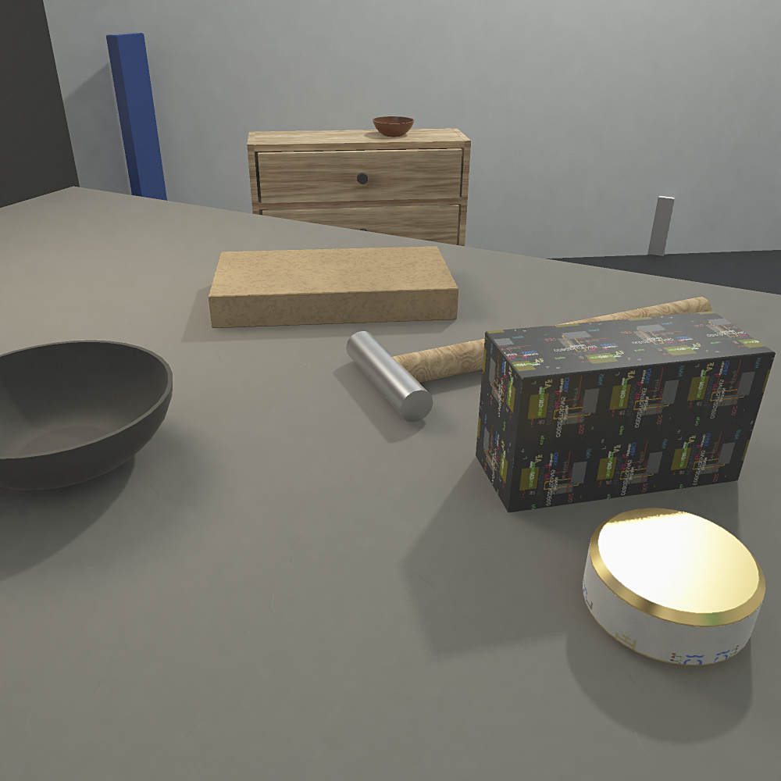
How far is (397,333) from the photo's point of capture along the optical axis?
687 mm

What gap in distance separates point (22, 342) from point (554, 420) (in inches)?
19.16

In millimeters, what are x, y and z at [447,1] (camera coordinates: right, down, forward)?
(204, -1383, 2638)

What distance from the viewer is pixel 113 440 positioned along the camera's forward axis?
1.456 ft

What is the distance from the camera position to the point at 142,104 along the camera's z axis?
2561mm

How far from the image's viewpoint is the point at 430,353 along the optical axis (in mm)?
595

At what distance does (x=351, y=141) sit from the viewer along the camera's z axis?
179.3 cm

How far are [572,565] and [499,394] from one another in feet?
0.355

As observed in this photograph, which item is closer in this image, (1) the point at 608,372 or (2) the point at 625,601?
(2) the point at 625,601

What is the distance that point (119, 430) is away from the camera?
445 millimetres

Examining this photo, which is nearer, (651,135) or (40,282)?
(40,282)

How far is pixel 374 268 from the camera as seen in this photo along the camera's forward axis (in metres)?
0.743

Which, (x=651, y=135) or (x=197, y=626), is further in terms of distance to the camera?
(x=651, y=135)

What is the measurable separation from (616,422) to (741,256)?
315.8 cm

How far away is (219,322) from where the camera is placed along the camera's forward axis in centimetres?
69.0

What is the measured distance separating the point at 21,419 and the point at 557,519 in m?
0.378

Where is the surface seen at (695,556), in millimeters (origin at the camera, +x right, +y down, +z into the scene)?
(155, 84, 377)
